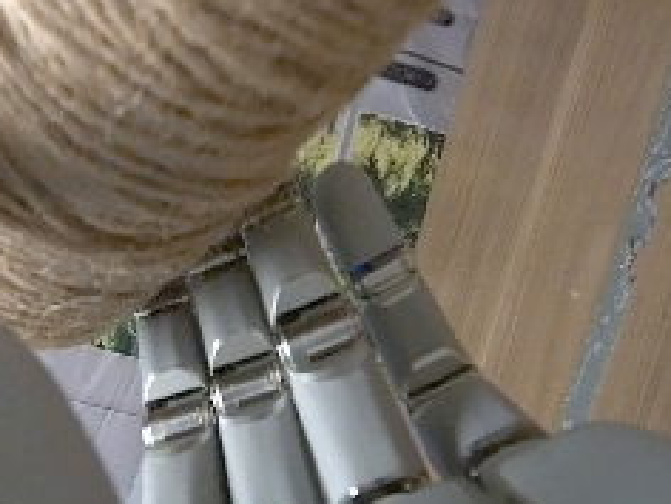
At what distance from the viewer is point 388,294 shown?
0.132 meters

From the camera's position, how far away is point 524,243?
0.425 meters

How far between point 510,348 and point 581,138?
4.32 inches

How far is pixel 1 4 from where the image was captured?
83mm

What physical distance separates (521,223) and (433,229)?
136 millimetres

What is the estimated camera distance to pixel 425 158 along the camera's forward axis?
591mm

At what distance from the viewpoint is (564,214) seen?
39.4 cm

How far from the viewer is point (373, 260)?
0.137 meters

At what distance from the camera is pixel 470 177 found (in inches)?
20.66

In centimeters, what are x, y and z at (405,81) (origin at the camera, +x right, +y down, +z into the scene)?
(4.9, -12.4, 58.3)

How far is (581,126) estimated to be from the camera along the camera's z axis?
40.6 cm

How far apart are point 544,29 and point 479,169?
86 mm

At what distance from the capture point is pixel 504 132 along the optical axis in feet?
1.614

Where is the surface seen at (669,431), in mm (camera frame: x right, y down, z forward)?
(125, 67, 281)

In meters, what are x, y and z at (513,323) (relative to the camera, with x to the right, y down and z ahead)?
(0.099, 0.041, 0.409)
